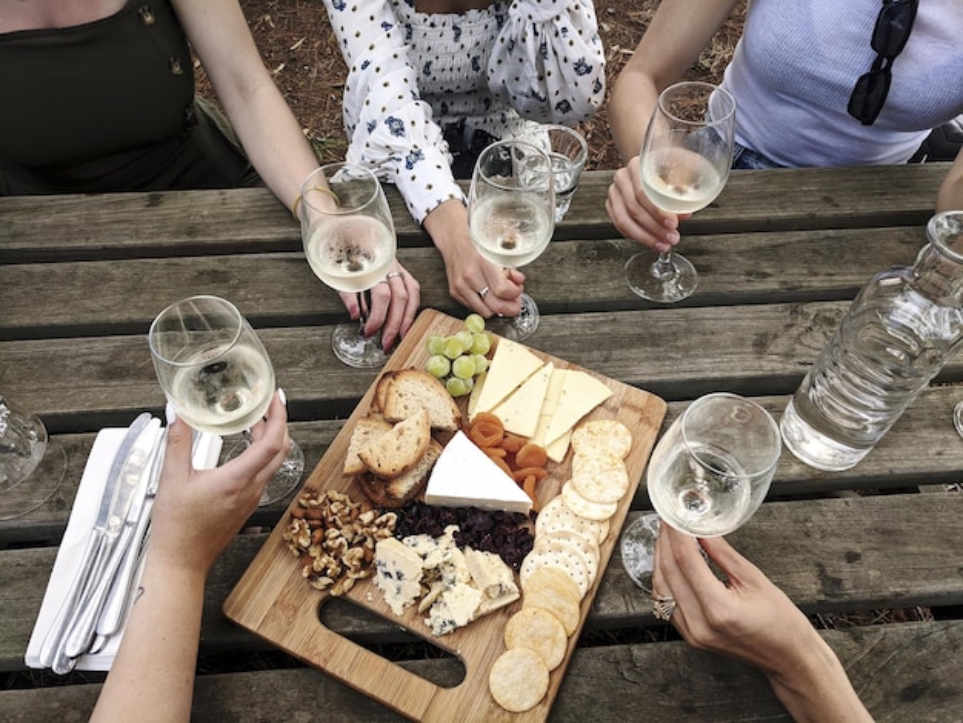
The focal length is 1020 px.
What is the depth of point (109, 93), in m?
1.035
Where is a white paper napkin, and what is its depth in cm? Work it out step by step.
Position in the image: (80, 539)
Edge pixels: (34, 665), (160, 431)
Size in the image = √((160 - 34)² + (665 - 431)²) = 266 px
True size ≈ 20.2 cm
Depth = focal length · true size / size in the image = 1020 · 20.2 / 266 = 77.5 cm
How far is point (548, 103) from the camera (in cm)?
118.6
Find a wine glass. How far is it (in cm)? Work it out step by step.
Position in the image: (682, 176)
Edge pixels: (654, 300), (702, 83)
Size in the image = √((702 - 654)² + (300 - 83)²) = 222 px
True size ≈ 19.4 cm
Depth = focal length · true size / size in the image = 1020 · 19.4 / 222 = 89.1 cm
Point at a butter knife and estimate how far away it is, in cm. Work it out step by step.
Position in the image: (109, 545)
Edge pixels: (63, 671), (153, 419)
Size in the image = √((153 - 63)² + (671 - 419)²) = 268 px
True size ≈ 19.8 cm
Depth = focal length · true size / size in the image = 1020 · 19.8 / 268 = 75.4 cm
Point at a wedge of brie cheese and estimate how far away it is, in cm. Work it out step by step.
Position in the image: (473, 480)
Edge pixels: (436, 465), (531, 505)
Size in the image = √((531 - 436)² + (505 - 465)²) = 103 px
True size ≈ 8.0 cm
Depth = focal length · true size / size in the image = 1020 · 8.0 / 103 = 79.2 cm
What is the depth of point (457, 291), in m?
0.921
